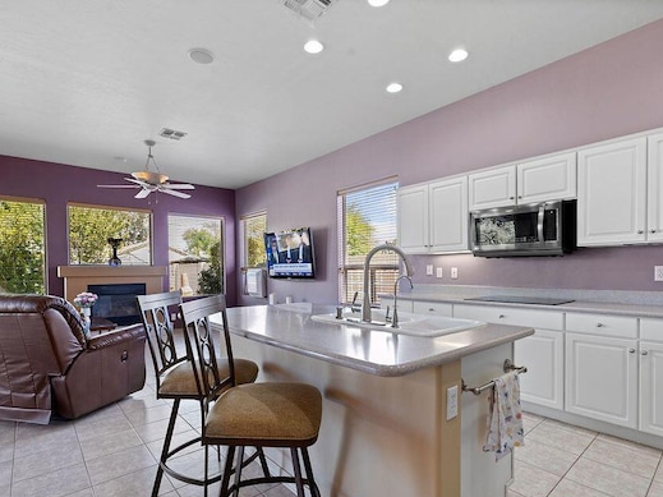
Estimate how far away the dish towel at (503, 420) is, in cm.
163.0
